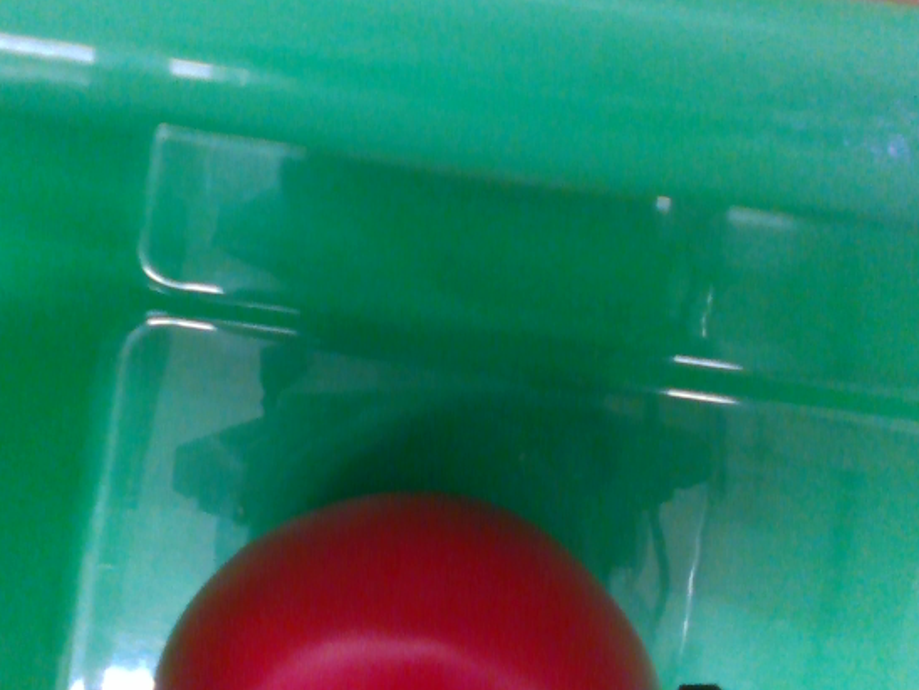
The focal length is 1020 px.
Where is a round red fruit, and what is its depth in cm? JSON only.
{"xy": [404, 630], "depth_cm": 12.4}
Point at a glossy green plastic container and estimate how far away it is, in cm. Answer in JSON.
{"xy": [17, 445], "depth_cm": 16.4}
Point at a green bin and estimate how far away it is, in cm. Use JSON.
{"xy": [420, 259], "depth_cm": 18.1}
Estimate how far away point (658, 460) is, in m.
0.184
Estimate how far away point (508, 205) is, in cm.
18.0
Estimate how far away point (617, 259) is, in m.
0.180
